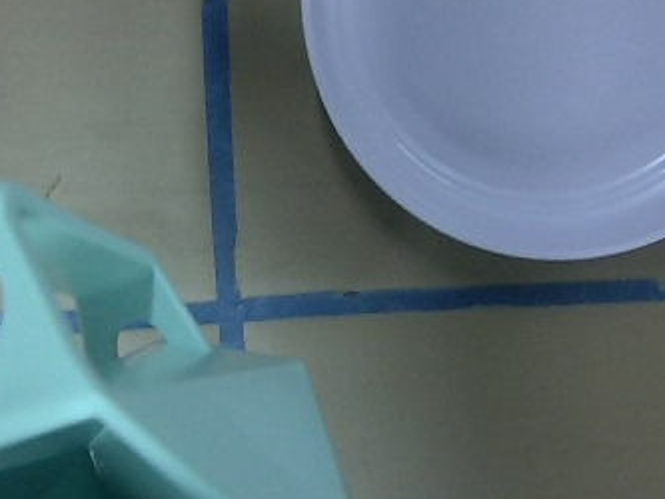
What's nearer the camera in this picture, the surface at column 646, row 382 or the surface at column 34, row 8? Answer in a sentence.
Of the surface at column 646, row 382 and the surface at column 34, row 8, the camera is closer to the surface at column 34, row 8.
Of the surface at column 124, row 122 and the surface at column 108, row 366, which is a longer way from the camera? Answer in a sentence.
Comparing the surface at column 108, row 366 and the surface at column 124, row 122, the more distant object is the surface at column 124, row 122.
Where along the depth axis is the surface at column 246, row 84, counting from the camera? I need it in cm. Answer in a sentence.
Measured from the camera, the surface at column 246, row 84 is 36.2 centimetres away.
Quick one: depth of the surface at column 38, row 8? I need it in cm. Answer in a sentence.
In this image, the depth of the surface at column 38, row 8 is roughly 34.9 centimetres.
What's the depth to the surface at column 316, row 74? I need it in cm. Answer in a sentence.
The surface at column 316, row 74 appears at a camera distance of 33.9 centimetres.
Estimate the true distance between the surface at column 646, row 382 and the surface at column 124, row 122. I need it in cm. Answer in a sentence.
The estimated distance from the surface at column 124, row 122 to the surface at column 646, row 382 is 24.3 centimetres.
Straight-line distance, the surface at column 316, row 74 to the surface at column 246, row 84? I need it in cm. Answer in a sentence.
In the real scene, the surface at column 316, row 74 and the surface at column 246, row 84 are separated by 3.6 centimetres, point to point.
